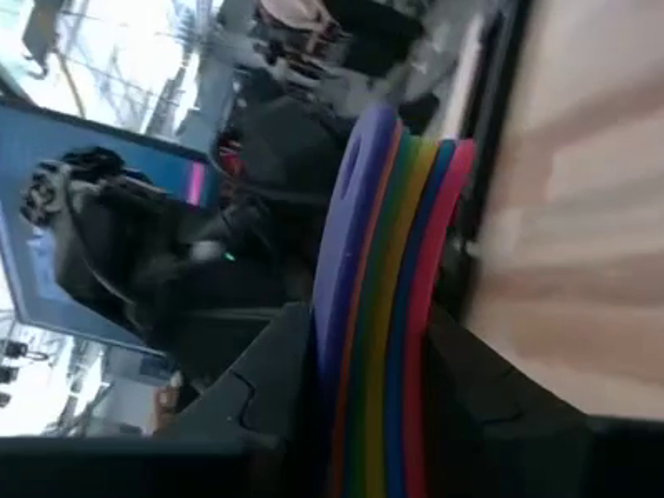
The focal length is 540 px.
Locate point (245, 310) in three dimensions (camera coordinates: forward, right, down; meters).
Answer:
(0.270, -0.043, 0.031)

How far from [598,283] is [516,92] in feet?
1.01

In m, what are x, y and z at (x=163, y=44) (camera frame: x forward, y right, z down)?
(4.638, -1.475, -1.791)

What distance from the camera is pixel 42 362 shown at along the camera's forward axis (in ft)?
14.62

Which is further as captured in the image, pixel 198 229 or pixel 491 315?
pixel 491 315

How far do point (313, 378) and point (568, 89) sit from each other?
0.50 m

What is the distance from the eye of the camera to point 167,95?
184.96 inches

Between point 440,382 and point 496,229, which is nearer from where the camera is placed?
point 440,382

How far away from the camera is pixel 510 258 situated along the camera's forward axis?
20.22 inches

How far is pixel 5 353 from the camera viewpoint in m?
4.43

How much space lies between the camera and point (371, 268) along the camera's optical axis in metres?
0.09

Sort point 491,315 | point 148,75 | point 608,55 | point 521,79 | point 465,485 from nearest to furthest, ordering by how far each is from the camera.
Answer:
point 465,485, point 608,55, point 491,315, point 521,79, point 148,75

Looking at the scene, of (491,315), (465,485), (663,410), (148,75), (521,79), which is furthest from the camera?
(148,75)

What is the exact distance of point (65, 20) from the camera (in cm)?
446.5

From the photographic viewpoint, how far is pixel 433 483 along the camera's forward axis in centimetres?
8.2

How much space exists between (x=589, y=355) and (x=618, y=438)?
36.2cm

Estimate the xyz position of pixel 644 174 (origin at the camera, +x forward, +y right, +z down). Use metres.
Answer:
(0.371, 0.205, -0.050)

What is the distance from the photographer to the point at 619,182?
0.39 meters

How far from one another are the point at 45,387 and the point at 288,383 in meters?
5.16

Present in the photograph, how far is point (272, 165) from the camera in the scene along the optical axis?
0.30 metres

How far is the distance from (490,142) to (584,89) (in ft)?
0.48

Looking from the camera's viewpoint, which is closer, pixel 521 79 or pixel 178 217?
pixel 178 217
